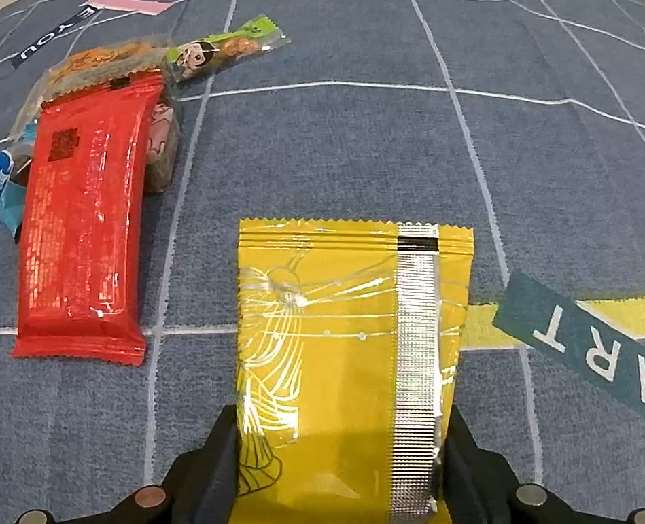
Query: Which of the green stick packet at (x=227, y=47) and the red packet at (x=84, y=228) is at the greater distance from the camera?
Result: green stick packet
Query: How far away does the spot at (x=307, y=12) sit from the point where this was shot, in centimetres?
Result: 24.1
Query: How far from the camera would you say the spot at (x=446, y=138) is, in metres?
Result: 0.180
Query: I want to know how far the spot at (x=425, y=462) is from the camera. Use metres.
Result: 0.096
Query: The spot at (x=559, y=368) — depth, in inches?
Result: 5.0
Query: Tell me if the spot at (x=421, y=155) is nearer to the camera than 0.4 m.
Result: yes
